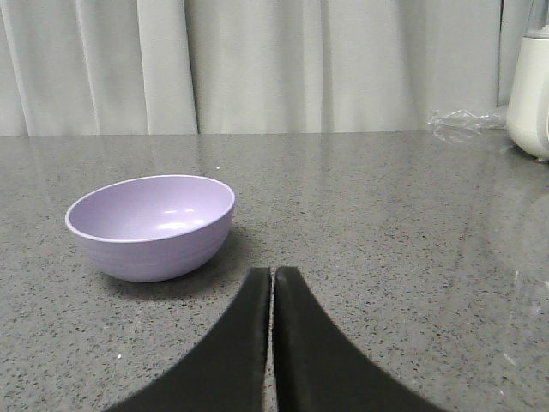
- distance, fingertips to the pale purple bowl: 11.8 inches
